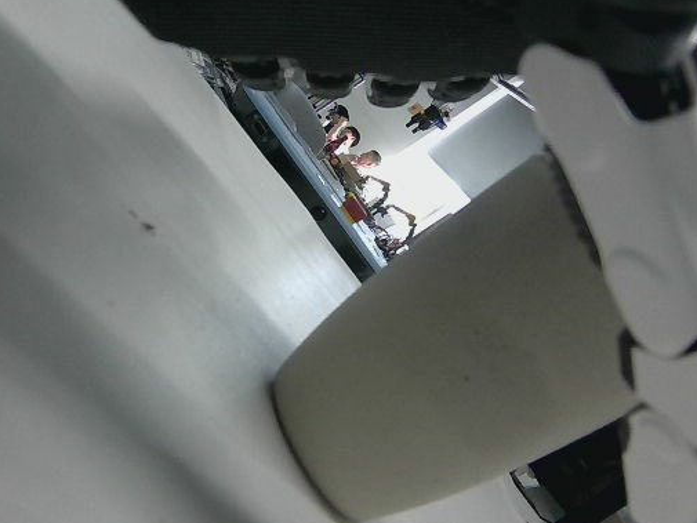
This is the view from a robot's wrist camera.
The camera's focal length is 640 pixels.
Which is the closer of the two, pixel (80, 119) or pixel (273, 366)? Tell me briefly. Going with pixel (80, 119).
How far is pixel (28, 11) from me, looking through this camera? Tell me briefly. Somewhere near 7.7 inches.
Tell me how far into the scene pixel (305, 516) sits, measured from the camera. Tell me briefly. I'd say 6.6 inches.
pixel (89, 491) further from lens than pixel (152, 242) no
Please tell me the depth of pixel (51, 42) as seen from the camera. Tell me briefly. Estimated at 7.9 inches.
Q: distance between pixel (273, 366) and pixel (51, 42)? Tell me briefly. The distance is about 5.0 inches.
